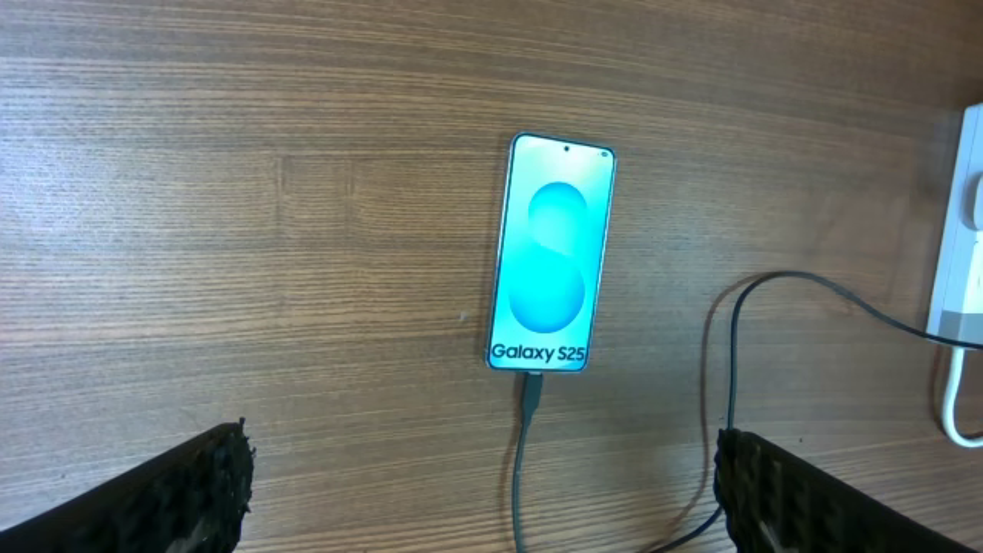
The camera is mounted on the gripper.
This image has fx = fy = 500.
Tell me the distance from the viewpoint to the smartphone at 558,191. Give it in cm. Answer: The camera is separated from the smartphone at 558,191 by 30.9 centimetres.
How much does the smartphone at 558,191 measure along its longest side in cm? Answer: The span of the smartphone at 558,191 along its longest direction is 14.4 centimetres.
